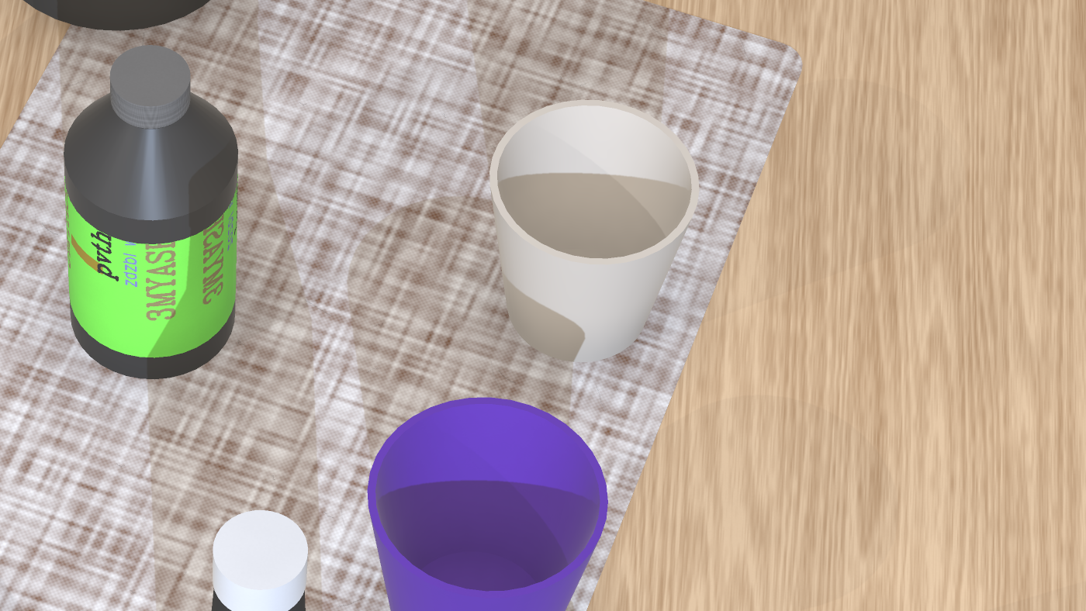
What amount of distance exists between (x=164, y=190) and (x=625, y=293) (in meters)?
0.19

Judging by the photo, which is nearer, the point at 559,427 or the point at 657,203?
the point at 559,427

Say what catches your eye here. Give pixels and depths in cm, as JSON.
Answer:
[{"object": "cup", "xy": [589, 210], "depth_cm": 153.9}]

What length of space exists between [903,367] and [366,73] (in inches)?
10.44

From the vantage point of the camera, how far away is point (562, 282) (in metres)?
1.47

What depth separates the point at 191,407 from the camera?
1.50 m

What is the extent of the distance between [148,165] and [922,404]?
0.34 metres

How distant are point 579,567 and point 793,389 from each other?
19.0 cm

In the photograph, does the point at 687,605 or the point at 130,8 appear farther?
the point at 130,8

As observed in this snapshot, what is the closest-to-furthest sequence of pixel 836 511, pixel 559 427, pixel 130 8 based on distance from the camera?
pixel 559 427, pixel 836 511, pixel 130 8

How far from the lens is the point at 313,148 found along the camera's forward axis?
1.58m

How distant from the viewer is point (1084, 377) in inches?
60.66

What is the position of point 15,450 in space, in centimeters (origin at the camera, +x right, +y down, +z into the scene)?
(-20.7, 5.7, 147.9)

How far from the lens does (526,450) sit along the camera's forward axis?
141.8cm

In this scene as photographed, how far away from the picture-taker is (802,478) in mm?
1500

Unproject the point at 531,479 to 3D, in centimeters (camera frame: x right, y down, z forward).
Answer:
(-0.4, 6.6, 142.7)

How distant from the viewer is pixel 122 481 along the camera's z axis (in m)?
1.47

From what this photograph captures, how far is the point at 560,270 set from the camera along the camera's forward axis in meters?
1.46
